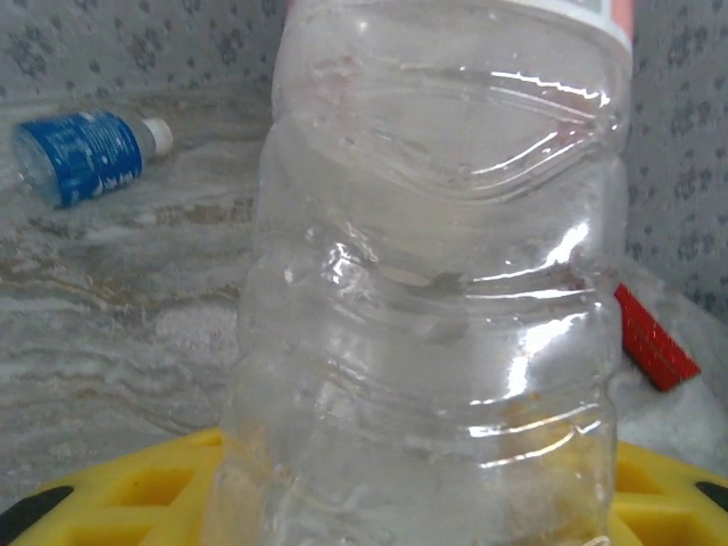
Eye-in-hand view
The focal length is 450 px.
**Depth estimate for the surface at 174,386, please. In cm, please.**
28.5 cm

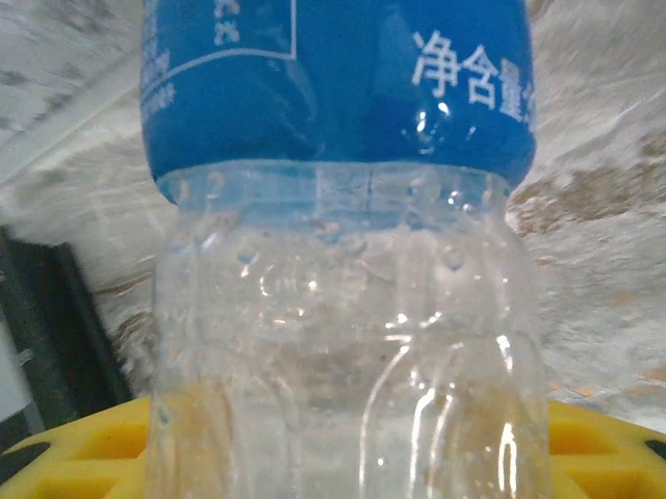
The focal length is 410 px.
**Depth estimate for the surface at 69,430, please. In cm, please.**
6.8 cm

